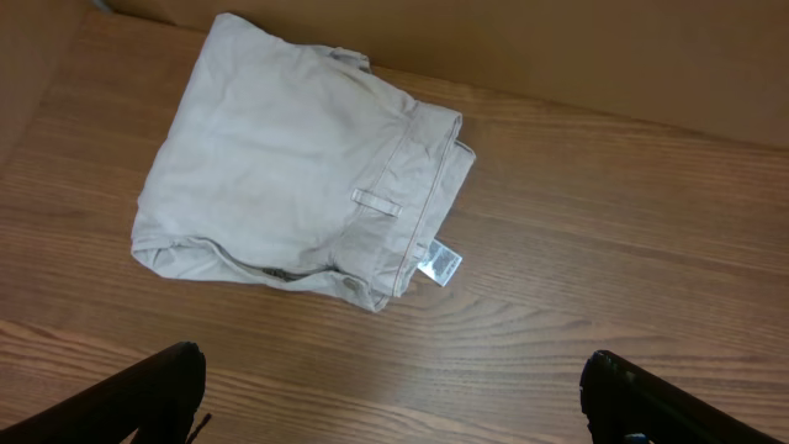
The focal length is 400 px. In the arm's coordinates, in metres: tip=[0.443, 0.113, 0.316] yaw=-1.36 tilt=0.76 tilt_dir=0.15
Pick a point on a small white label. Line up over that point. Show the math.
Small white label: pixel (439, 264)
Where the gripper would land: (374, 353)
Error right in the image ≈ 0.067 m
Error up in the image ≈ 0.091 m
Image right, in the arm's axes = (cos(yaw), sin(yaw)) = (cos(-1.36), sin(-1.36)) = (0.209, -0.978)
Image up, in the arm's axes = (-sin(yaw), cos(yaw)) = (0.978, 0.209)
Move = error right × image right + error up × image up = 0.067 × (0.209, -0.978) + 0.091 × (0.978, 0.209) = (0.103, -0.047) m
Goal = tip + move = (0.443, 0.113) + (0.103, -0.047) = (0.546, 0.066) m
Length of the move = √(0.103² + (-0.047)²) = 0.113 m
Lined up before the move (within 0.02 m)? 0.113 ≥ 0.02, so no
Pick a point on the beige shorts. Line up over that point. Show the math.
Beige shorts: pixel (311, 168)
Where the gripper would land: (374, 353)
Error right in the image ≈ -0.068 m
Error up in the image ≈ 0.177 m
Image right, in the arm's axes = (cos(yaw), sin(yaw)) = (cos(-1.36), sin(-1.36)) = (0.209, -0.978)
Image up, in the arm's axes = (-sin(yaw), cos(yaw)) = (0.978, 0.209)
Move = error right × image right + error up × image up = -0.068 × (0.209, -0.978) + 0.177 × (0.978, 0.209) = (0.159, 0.103) m
Goal = tip + move = (0.443, 0.113) + (0.159, 0.103) = (0.602, 0.216) m
Length of the move = √(0.159² + 0.103²) = 0.189 m
Lined up before the move (within 0.02 m)? 0.189 ≥ 0.02, so no
